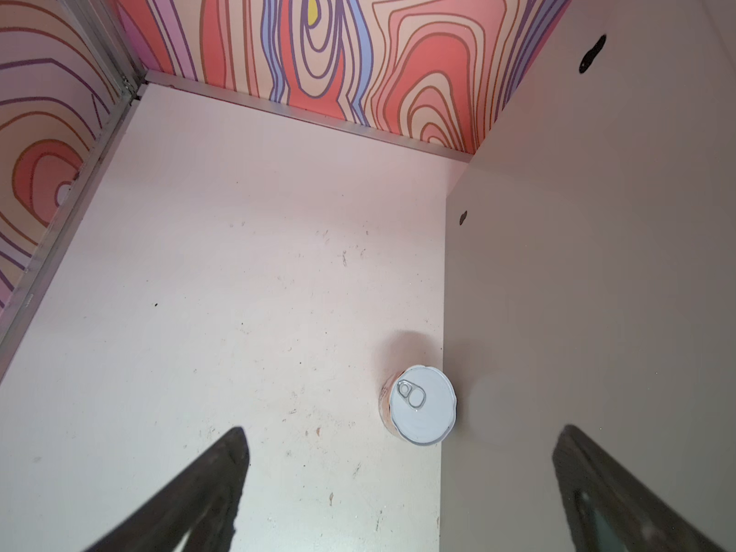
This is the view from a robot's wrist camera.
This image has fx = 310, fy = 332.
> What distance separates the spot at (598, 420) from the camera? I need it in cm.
16.7 cm
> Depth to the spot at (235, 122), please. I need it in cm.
48.0 cm
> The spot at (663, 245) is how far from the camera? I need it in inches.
5.5 in
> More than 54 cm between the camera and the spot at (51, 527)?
no
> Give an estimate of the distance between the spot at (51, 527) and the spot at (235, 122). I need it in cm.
46.3 cm
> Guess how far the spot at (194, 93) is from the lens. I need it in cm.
49.8 cm
